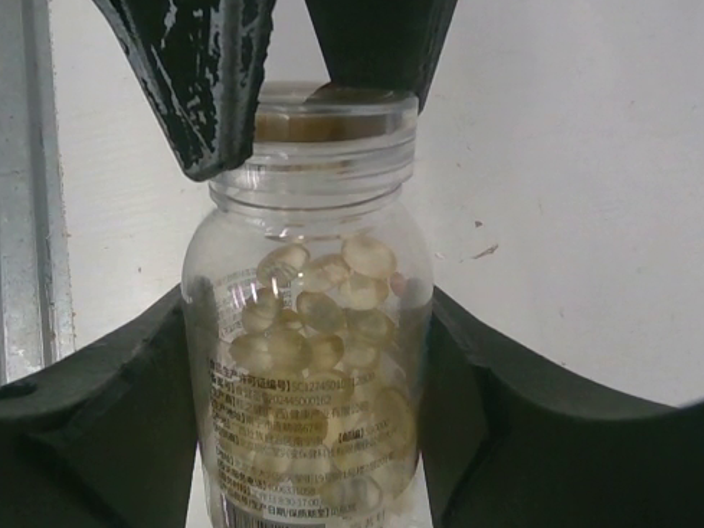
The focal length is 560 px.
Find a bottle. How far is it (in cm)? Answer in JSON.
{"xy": [308, 266], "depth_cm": 9.5}
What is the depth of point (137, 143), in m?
0.329
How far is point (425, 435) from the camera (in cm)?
12.1
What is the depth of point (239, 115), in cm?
8.0
